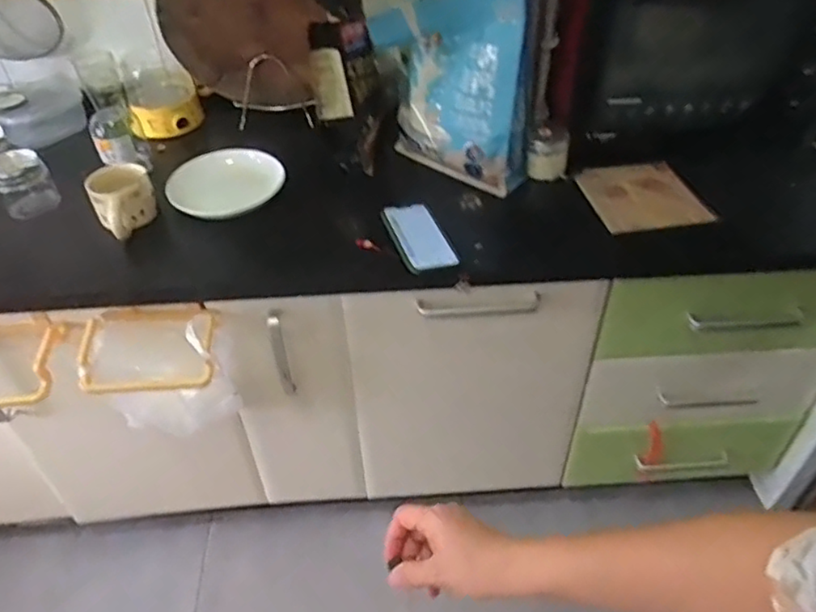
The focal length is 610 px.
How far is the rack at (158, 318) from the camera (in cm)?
91.8
